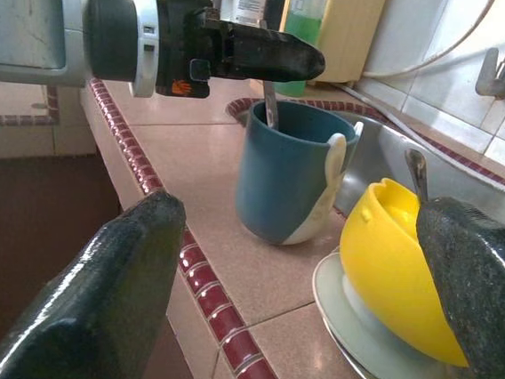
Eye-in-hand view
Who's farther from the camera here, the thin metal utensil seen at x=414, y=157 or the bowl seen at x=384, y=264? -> The thin metal utensil, by depth.
